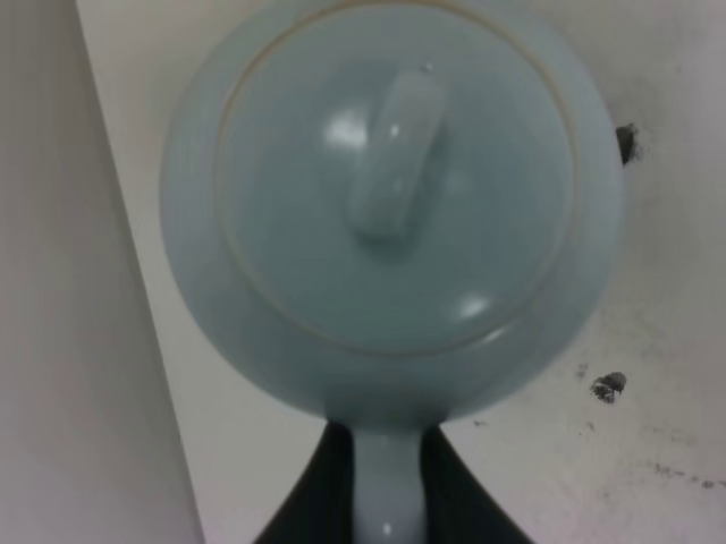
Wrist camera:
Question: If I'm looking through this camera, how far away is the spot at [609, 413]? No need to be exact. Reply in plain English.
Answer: I'd estimate 20 centimetres.

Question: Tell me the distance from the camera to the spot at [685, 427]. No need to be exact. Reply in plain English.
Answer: 19 centimetres, roughly.

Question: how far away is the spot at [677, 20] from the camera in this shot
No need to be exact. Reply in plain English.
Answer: About 16 centimetres.

